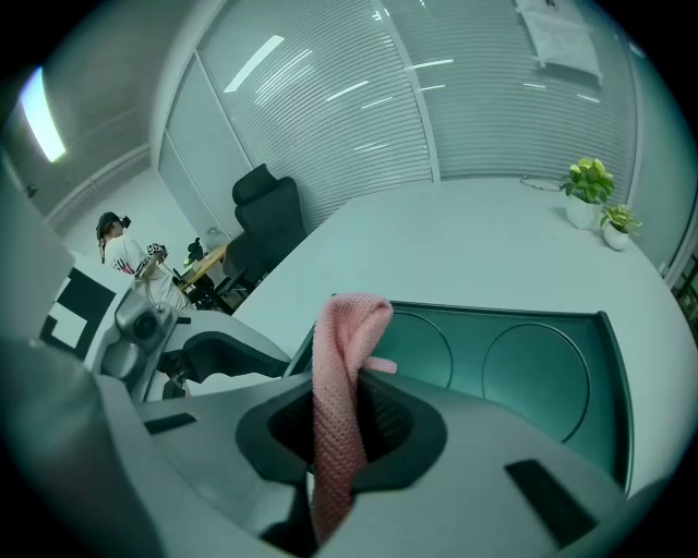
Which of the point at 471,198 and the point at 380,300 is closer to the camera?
the point at 380,300

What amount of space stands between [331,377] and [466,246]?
0.987 ft

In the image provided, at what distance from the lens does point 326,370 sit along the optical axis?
73 millimetres

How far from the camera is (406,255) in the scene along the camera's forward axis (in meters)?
0.293

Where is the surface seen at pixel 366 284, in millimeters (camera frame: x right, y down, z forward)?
(30, 3, 270)

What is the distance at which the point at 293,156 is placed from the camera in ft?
2.521

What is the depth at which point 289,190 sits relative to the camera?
86.4cm

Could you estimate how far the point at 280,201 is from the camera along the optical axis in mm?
885

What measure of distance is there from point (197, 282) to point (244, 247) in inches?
37.26

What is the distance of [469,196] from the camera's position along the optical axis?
15.66 inches

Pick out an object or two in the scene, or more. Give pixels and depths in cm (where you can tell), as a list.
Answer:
- small green plant (594, 184)
- folded pink cloth (341, 402): 6.8 cm
- flat dark green box (522, 361)

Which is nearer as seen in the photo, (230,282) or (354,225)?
(354,225)

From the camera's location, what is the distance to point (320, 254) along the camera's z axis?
43.2 centimetres

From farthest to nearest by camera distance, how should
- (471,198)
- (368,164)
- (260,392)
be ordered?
(368,164) → (471,198) → (260,392)

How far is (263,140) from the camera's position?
0.735 m

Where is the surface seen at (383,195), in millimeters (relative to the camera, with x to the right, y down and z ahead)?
(153, -390, 669)

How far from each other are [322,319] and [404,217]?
16.70 inches

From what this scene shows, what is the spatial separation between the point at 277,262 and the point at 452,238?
107.2cm
